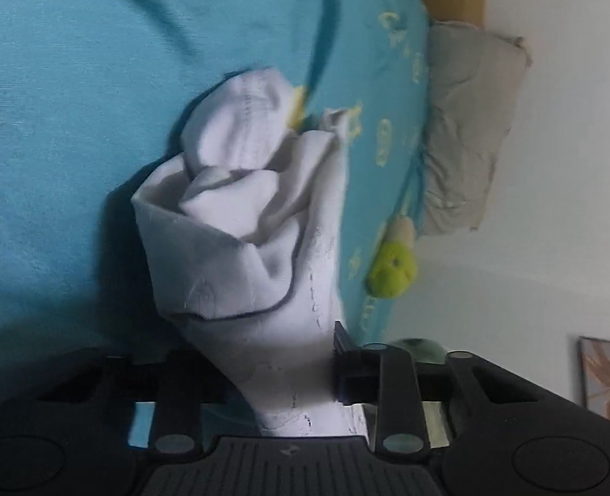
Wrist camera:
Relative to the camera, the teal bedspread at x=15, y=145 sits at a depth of 3.1 inches.
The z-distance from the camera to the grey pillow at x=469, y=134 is 40.5 inches.
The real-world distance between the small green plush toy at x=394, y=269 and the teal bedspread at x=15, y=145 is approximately 27.9 inches.
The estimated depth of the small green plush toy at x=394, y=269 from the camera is 29.0 inches.
